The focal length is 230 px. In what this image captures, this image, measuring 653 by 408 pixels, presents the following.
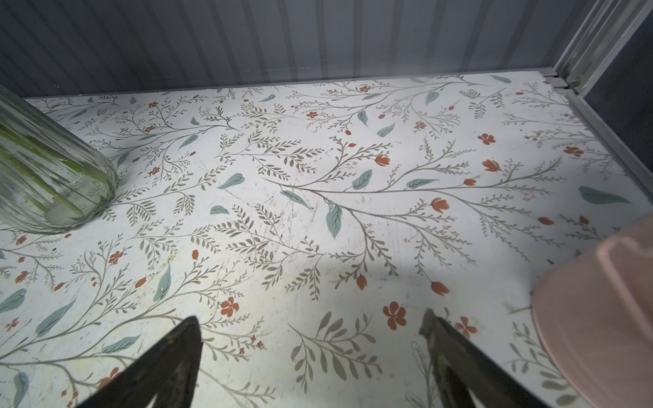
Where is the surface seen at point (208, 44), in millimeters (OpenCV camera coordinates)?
(-185, -249, 392)

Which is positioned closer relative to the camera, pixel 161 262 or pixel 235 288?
pixel 235 288

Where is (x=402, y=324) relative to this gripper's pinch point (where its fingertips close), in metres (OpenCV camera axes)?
(0.059, 0.031, 0.065)

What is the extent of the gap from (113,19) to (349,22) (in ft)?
1.337

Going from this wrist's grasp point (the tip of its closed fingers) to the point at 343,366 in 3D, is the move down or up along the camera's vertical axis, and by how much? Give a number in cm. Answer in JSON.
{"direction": "down", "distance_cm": 5.2}

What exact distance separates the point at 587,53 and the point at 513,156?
229 millimetres

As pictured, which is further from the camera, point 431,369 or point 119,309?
point 119,309

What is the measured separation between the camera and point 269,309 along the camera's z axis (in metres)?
0.178

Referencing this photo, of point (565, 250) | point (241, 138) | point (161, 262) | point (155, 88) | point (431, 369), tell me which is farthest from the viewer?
point (155, 88)

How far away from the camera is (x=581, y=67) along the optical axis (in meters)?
0.314

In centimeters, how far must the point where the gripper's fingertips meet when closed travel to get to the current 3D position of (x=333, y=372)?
7.8

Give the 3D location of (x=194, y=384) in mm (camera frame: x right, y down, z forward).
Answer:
(-49, 69, 91)

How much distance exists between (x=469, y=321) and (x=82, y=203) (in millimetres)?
372

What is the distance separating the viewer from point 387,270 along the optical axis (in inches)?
7.22

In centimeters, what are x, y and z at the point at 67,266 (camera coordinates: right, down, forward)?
(-24.5, 6.1, 22.4)

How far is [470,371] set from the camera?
7.0 centimetres

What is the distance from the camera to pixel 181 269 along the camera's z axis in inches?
8.16

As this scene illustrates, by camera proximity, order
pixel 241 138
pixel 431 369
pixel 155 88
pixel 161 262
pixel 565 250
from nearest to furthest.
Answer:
1. pixel 431 369
2. pixel 565 250
3. pixel 161 262
4. pixel 241 138
5. pixel 155 88

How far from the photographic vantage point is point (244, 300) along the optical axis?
0.184 m

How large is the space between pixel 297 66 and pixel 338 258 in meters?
0.328

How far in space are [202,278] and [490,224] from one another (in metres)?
0.252

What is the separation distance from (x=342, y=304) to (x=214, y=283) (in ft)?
0.358

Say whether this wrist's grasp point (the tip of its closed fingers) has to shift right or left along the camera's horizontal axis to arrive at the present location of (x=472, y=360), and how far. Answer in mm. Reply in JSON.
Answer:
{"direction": "right", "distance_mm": 47}

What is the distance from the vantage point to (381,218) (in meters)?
0.212

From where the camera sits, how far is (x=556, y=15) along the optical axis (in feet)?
0.965

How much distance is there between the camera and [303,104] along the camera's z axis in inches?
13.35

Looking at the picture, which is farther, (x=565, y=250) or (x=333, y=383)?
(x=565, y=250)
